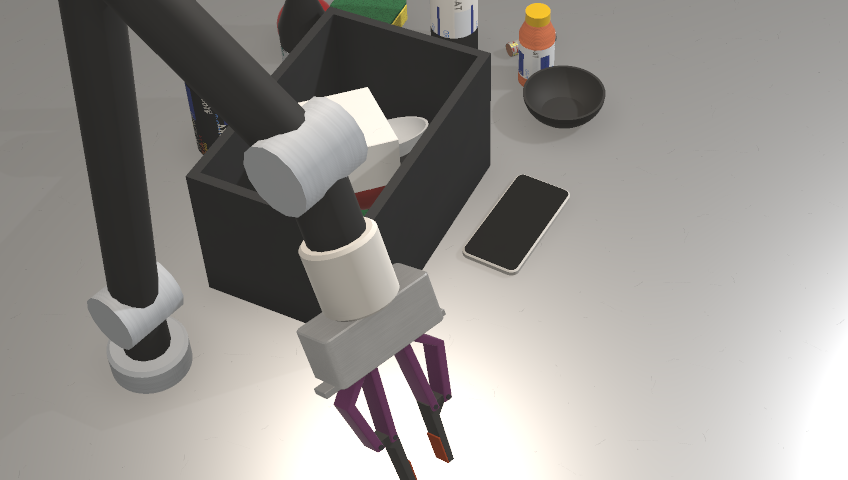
Give the 3D distance separating the bowl located at [563, 96] and the phone located at [516, 224]. Use cm. Leave out the unit. 23
What's the distance to the point at [277, 246] from the camera position, in cm? Leave out the unit. 143
Where along the depth axis is the point at [171, 333], counting from the camera, in cm? Leave out the unit. 146
Give me the range from the camera to the bowl located at [563, 96]. Use cm. Leave out the unit. 173
Which has the larger distance to the camera, the point at [512, 373] or the bottle located at [535, 42]? bottle located at [535, 42]
Determine the distance from the bottle located at [535, 42] to the point at [171, 333]. Use cm. Leave out the unit. 57
Estimate how far from the lens the phone located at [516, 224] is. Use cm. Leave out the unit. 158
Next: the point at [419, 383] or the point at [413, 55], which is closer to the camera? point at [419, 383]
